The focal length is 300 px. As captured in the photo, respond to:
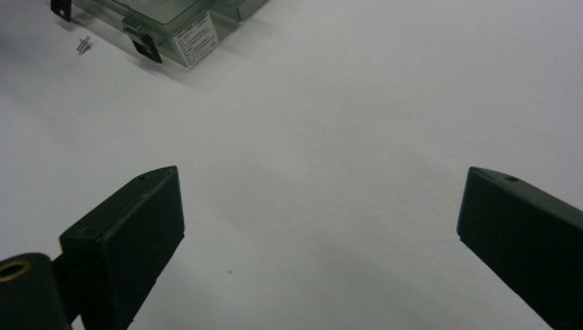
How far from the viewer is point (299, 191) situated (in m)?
0.179

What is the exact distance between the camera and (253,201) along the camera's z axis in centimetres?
17.9

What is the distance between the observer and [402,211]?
0.545 ft

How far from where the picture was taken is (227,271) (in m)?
0.161

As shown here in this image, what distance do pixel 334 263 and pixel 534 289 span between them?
9.6 cm

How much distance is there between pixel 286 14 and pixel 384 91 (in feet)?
0.380

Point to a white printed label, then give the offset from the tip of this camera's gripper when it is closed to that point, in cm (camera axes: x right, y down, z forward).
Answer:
(193, 39), offset (-8.1, -9.9, 10.7)

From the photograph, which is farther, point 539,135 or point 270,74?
point 270,74

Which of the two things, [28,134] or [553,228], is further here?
[28,134]

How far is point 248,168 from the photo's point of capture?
0.623ft

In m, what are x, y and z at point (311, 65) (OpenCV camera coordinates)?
(0.015, -0.075, 0.225)

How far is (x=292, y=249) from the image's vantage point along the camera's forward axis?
0.163 metres

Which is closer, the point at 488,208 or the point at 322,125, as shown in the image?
the point at 488,208

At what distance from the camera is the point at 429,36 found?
0.227m

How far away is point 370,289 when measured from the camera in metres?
0.149

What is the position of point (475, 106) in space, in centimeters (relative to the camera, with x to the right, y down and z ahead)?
(11.9, -3.8, 19.3)

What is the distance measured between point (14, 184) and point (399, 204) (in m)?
0.253
